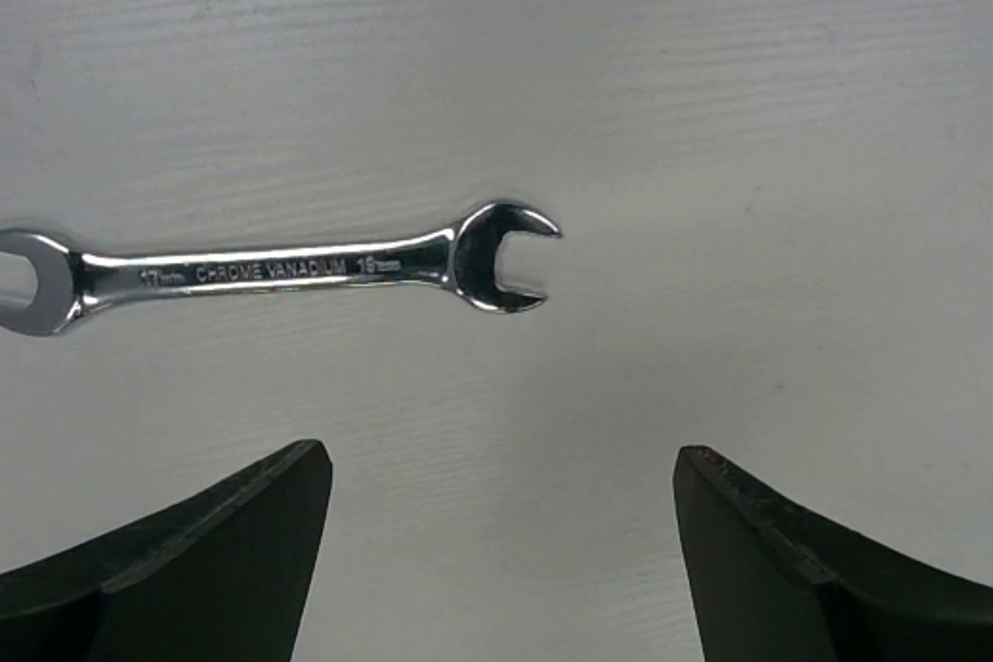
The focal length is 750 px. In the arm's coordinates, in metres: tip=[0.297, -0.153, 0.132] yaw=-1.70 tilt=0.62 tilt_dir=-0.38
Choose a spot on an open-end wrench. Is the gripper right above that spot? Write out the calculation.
Open-end wrench: at (81, 285)
Spot straight below the gripper: (456, 334)
Gap right in the image ~ -0.118 m
Gap up in the image ~ 0.020 m
Image right, in the arm's axes = (cos(yaw), sin(yaw)) = (cos(-1.70), sin(-1.70)) = (-0.129, -0.992)
Image up, in the arm's axes = (-sin(yaw), cos(yaw)) = (0.992, -0.129)
Move = gap right * image right + gap up * image up = -0.118 * (-0.129, -0.992) + 0.020 * (0.992, -0.129) = (0.035, 0.114) m
Target = tip + move = (0.297, -0.153) + (0.035, 0.114) = (0.332, -0.039) m
Distance to move = sqrt(0.035**2 + 0.114**2) = 0.119 m
Lined up (within 0.02 m)? 0.119 >= 0.02, so no
